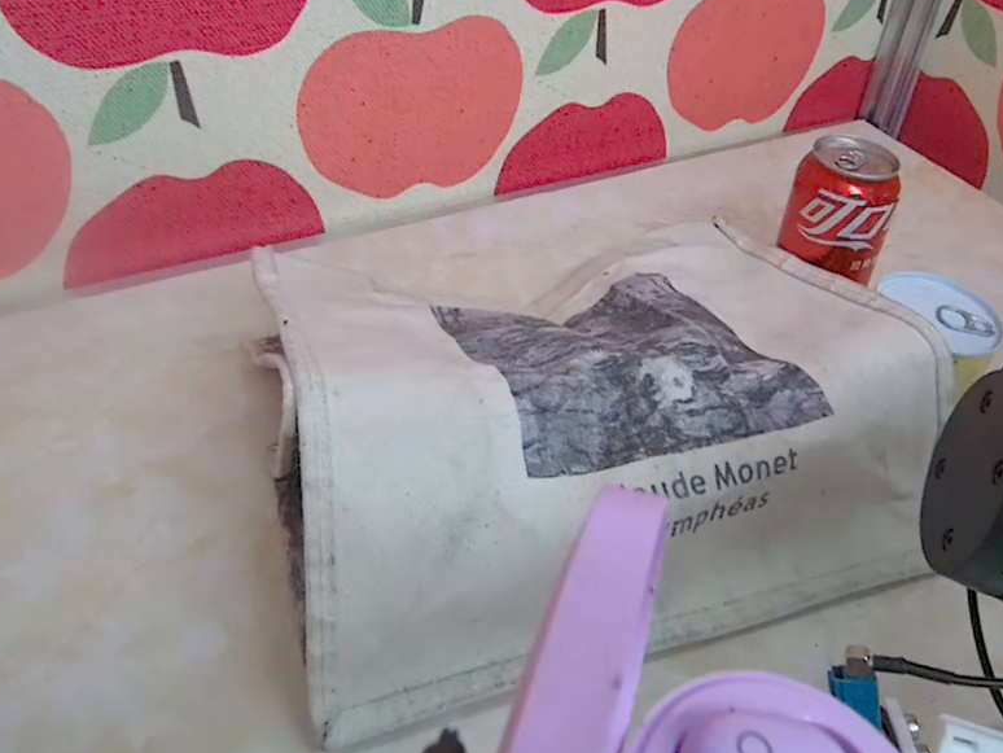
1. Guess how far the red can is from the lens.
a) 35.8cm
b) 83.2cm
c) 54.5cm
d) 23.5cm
c
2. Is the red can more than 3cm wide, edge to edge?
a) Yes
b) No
a
